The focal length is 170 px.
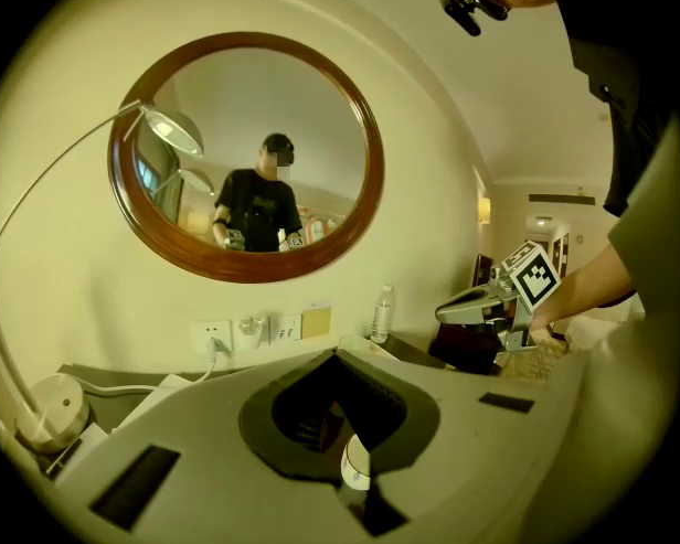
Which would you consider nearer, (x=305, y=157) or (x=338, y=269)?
(x=305, y=157)

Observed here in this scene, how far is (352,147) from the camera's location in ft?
1.551

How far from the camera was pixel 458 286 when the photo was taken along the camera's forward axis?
1.393 metres

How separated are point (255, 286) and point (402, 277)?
0.616m

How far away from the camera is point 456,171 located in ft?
3.533

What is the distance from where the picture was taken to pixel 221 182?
29.2 centimetres

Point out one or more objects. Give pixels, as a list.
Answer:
- round wood-framed mirror (244, 157)

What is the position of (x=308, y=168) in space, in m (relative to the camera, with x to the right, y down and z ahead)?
(-0.084, -0.284, 0.404)

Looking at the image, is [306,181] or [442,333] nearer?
[306,181]

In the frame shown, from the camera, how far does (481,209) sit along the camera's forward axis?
1.705m

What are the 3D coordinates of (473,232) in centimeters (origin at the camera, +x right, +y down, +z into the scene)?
(145.9, -42.0, 153.5)

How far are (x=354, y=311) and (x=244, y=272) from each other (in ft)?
1.303

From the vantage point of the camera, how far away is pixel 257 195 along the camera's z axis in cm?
34.3

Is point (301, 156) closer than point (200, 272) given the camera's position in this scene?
No

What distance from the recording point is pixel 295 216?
40.4 cm

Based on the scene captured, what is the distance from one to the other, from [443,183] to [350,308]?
101.3 cm

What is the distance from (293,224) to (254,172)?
0.159 metres

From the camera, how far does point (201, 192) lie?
27.1cm
